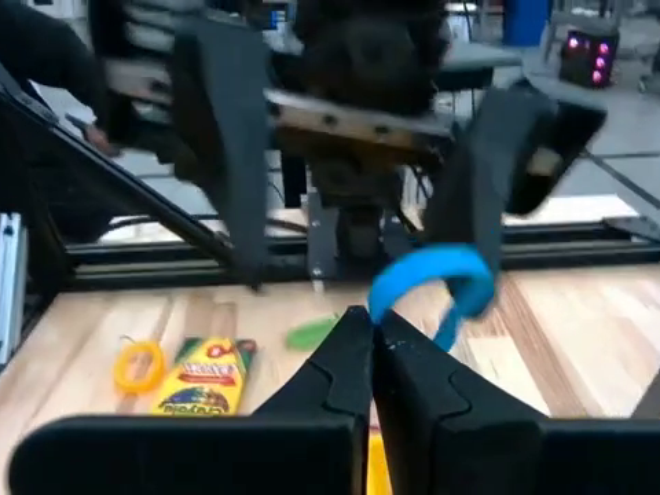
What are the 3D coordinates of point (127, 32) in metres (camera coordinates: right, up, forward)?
(-0.067, 0.071, 0.146)

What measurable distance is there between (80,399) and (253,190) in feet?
1.225

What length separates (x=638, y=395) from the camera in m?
0.378

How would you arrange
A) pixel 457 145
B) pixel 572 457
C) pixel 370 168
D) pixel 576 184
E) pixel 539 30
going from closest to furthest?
pixel 572 457 → pixel 457 145 → pixel 370 168 → pixel 576 184 → pixel 539 30

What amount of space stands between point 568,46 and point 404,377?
5260 mm

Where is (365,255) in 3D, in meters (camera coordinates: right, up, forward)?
(0.040, -0.009, 0.516)

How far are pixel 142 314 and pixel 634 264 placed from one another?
576 mm

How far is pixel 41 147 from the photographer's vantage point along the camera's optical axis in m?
0.425

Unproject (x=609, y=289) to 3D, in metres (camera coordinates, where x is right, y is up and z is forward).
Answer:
(0.313, -0.047, 0.496)

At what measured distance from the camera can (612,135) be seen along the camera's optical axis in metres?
3.310

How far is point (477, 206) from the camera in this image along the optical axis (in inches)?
5.11

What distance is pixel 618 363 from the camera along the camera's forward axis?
408mm

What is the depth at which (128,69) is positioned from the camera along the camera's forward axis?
0.148 metres

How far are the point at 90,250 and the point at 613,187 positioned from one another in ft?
9.479

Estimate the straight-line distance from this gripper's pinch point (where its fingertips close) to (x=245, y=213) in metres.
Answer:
0.042

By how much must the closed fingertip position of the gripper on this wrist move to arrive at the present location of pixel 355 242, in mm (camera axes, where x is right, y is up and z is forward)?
(18, 24, 397)

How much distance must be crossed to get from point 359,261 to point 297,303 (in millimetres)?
86

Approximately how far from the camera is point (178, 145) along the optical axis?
0.156m

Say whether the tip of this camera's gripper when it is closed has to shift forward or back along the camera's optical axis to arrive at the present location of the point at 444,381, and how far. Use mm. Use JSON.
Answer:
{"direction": "back", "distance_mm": 41}

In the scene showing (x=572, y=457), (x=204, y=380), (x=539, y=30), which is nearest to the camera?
(x=572, y=457)

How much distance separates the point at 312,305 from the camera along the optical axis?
0.488 metres

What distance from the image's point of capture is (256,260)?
0.343 ft

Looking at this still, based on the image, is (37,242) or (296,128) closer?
(296,128)

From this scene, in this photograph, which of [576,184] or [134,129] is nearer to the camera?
[134,129]

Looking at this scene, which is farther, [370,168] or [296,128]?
[370,168]

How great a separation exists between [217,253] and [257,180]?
399 mm

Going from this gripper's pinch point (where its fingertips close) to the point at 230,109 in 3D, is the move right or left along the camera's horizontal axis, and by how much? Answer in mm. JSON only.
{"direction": "left", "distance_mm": 38}
